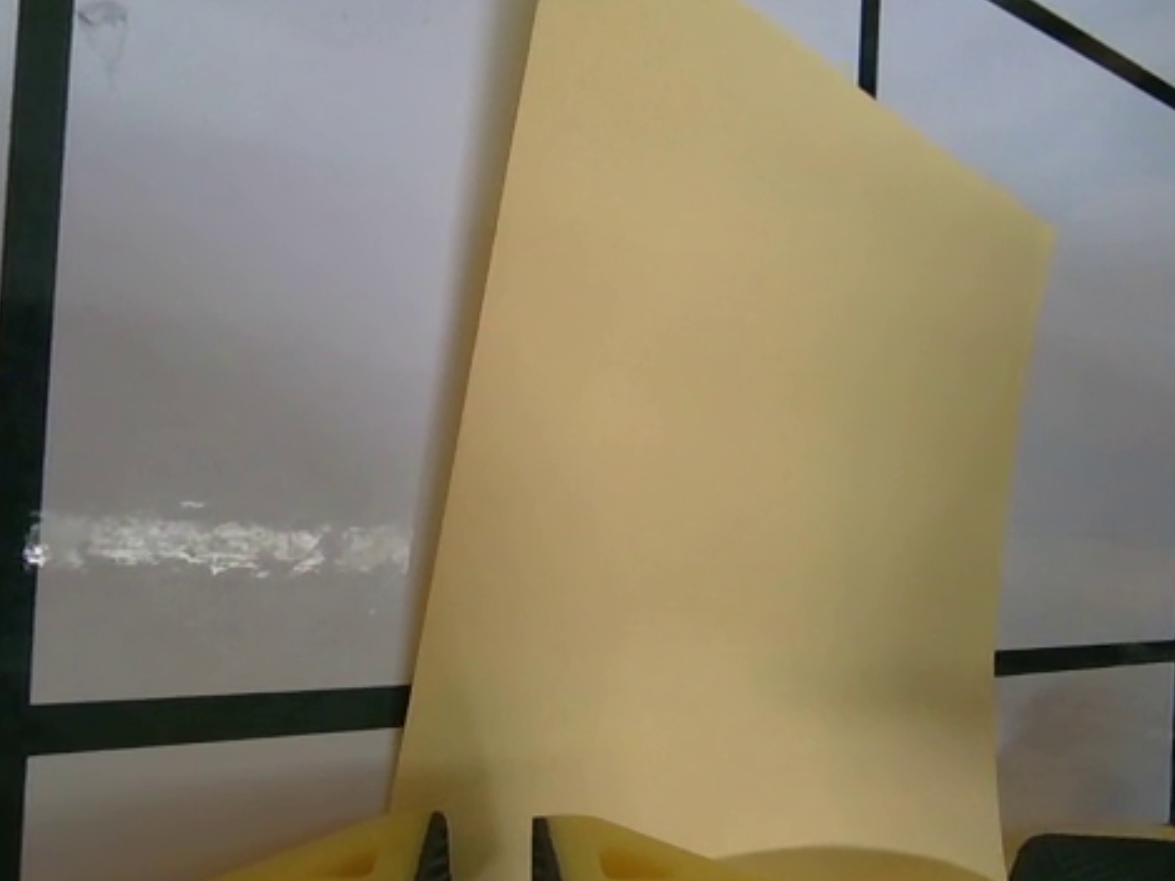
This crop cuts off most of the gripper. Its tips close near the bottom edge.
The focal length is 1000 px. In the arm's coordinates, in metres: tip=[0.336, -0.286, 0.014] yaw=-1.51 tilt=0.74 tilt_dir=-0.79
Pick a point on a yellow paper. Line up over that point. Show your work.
Yellow paper: pixel (711, 616)
Spot straight below the gripper: (463, 845)
Offset right in the image ≈ 0.034 m
Offset up in the image ≈ 0.021 m
Image right, in the arm's axes = (cos(yaw), sin(yaw)) = (cos(-1.51), sin(-1.51)) = (0.061, -0.998)
Image up, in the arm's axes = (-sin(yaw), cos(yaw)) = (0.998, 0.061)
Move = offset right × image right + offset up × image up = 0.034 × (0.061, -0.998) + 0.021 × (0.998, 0.061) = (0.023, -0.033) m
Goal = tip + move = (0.336, -0.286) + (0.023, -0.033) = (0.359, -0.319) m
Distance to move = √(0.023² + (-0.033)²) = 0.040 m
Lined up before moving (within 0.02 m)? 0.040 ≥ 0.02, so no
